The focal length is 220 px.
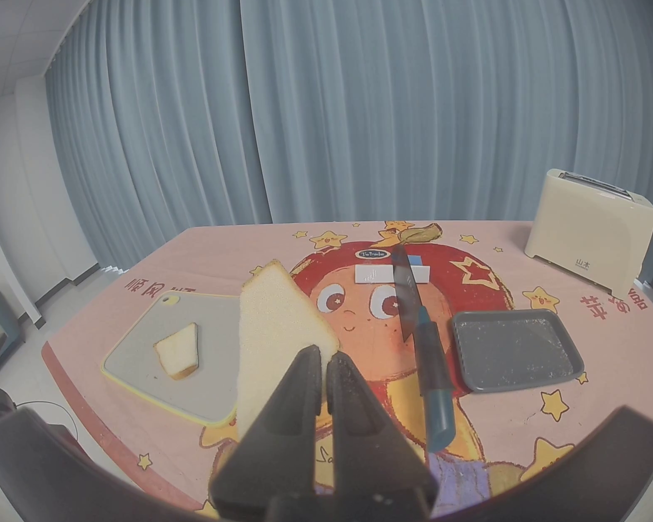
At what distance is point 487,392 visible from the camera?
167mm

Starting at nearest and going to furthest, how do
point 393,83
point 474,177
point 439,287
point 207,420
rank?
1. point 207,420
2. point 439,287
3. point 393,83
4. point 474,177

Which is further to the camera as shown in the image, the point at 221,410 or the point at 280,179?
the point at 280,179

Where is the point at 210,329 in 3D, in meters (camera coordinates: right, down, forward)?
(-0.165, 0.101, 0.285)

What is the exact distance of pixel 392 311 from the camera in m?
0.287

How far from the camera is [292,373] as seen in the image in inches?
2.84

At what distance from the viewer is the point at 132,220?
1.489m

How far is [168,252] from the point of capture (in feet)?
1.760

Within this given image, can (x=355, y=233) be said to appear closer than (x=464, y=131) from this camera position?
Yes

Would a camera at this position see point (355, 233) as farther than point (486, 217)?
No

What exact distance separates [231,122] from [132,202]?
124.9 centimetres

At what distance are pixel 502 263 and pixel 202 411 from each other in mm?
493

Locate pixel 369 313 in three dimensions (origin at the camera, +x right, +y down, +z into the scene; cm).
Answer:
(5.8, 7.2, 29.1)

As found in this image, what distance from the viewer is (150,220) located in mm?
1432

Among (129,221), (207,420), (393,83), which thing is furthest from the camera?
(129,221)

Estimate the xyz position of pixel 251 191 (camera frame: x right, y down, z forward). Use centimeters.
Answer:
(-39.5, -35.9, 106.8)

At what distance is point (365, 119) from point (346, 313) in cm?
85.4

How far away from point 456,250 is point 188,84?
1.421m

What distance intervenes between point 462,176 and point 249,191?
3.453ft

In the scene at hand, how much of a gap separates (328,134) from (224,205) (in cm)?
72.9

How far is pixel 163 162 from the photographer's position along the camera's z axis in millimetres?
1126

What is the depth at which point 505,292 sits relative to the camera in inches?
10.74

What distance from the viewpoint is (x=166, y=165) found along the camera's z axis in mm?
1131
